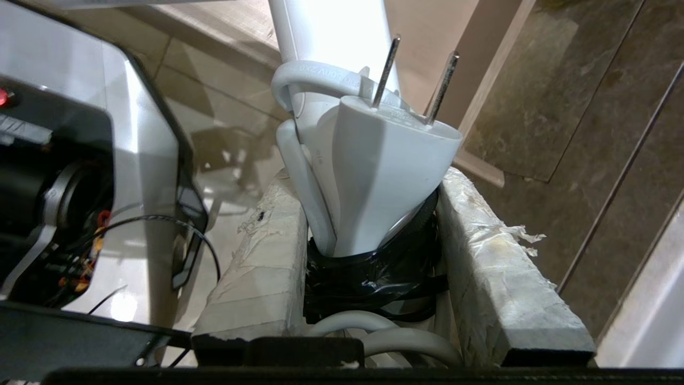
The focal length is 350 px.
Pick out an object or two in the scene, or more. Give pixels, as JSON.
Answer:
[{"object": "black strap", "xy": [373, 278]}]

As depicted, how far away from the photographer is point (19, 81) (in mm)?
393

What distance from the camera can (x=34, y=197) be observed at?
15.54 inches

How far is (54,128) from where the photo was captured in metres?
0.420

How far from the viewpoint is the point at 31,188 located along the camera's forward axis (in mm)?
394
